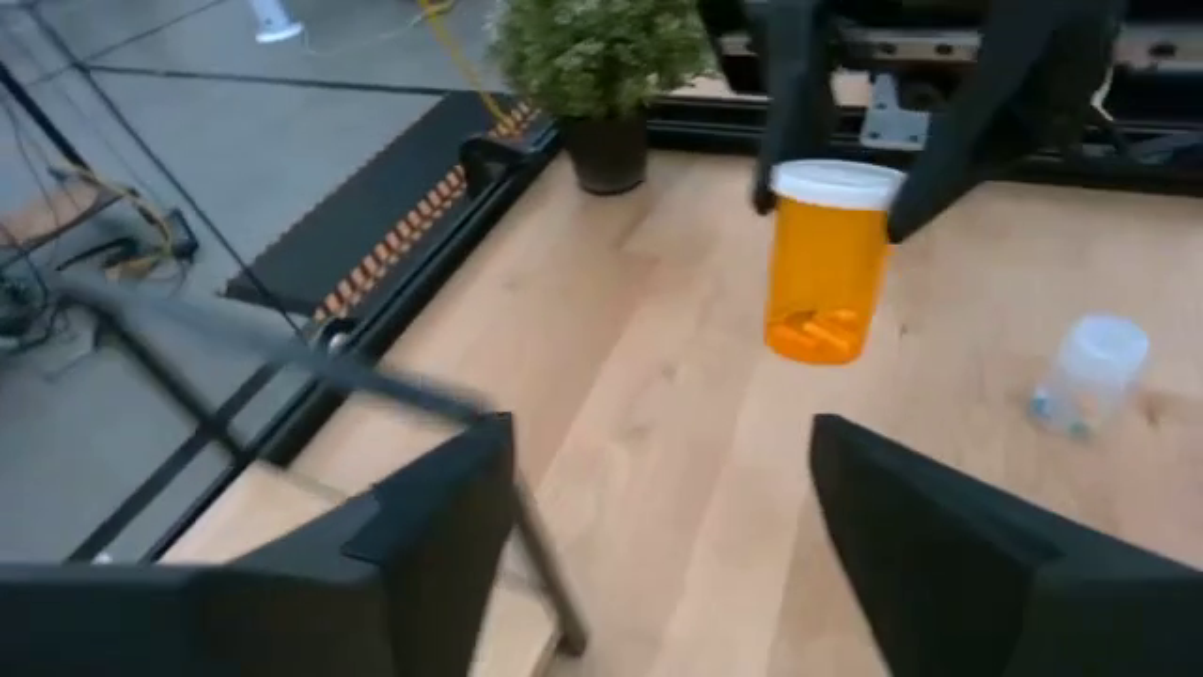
In terms of distance from the viewer, the orange bottle seen at [824, 262] is, compared with the potted plant seen at [600, 68], closer.
To get to the spot where the pale bottle seen at [1087, 373] is, the potted plant seen at [600, 68] should go, by the camera's axes, 24 centimetres to the right, 21 centimetres down and 13 centimetres back.
Vertical direction of the potted plant seen at [600, 68] from the orange bottle seen at [824, 262] in the frame: up
In the frame, the orange bottle seen at [824, 262] relative to the pale bottle seen at [1087, 373] is on the left.
